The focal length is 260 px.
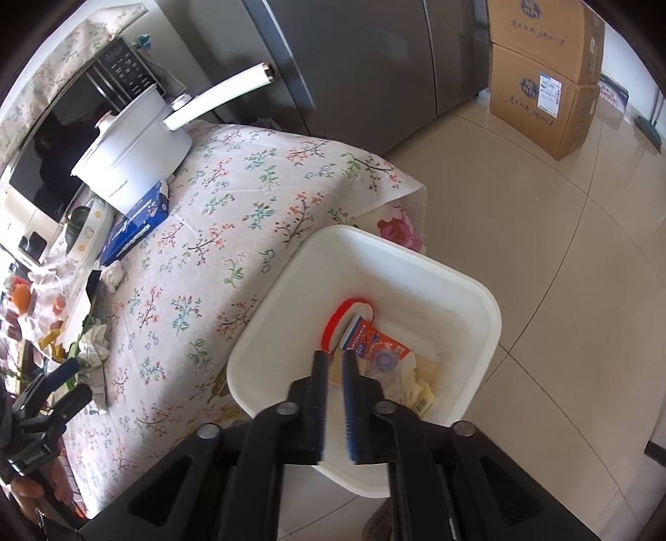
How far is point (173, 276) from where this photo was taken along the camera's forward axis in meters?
0.26

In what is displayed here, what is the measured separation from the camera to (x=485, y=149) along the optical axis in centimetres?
58.1

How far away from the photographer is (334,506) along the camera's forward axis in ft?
1.25

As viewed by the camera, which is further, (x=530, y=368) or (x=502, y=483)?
(x=530, y=368)

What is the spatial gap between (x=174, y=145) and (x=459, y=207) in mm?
623

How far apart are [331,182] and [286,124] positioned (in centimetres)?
43.8

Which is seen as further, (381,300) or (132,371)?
(381,300)

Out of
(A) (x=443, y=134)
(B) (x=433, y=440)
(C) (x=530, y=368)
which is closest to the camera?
(B) (x=433, y=440)

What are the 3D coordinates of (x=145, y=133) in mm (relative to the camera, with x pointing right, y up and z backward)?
(-314, 264, -275)

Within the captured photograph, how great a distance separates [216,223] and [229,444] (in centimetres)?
26.6

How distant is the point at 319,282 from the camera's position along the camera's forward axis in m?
0.32

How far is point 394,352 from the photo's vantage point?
1.416ft

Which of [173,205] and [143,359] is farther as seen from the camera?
[173,205]

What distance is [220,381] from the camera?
0.875 ft

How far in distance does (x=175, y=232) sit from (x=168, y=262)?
50 millimetres

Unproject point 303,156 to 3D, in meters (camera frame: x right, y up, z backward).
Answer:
(-0.037, 0.161, -0.272)

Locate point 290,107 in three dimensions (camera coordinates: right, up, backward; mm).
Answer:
(-97, 403, -446)

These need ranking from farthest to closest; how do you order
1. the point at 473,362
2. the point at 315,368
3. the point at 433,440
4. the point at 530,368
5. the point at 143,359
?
1. the point at 530,368
2. the point at 143,359
3. the point at 473,362
4. the point at 315,368
5. the point at 433,440

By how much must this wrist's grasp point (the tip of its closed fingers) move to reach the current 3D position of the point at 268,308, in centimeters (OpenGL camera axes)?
(-7.1, 2.0, -13.5)

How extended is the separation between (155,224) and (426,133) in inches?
30.07

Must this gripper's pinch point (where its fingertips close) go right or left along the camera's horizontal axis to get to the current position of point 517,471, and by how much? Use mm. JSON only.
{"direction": "right", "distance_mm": 48}

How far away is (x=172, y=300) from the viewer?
246 mm

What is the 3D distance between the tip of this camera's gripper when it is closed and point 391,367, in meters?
0.32

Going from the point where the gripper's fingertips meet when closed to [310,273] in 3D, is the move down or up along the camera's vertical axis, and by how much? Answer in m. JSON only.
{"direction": "up", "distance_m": 0.059}

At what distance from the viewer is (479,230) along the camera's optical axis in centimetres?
50.4

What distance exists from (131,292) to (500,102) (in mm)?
1120

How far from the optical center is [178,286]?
0.825ft
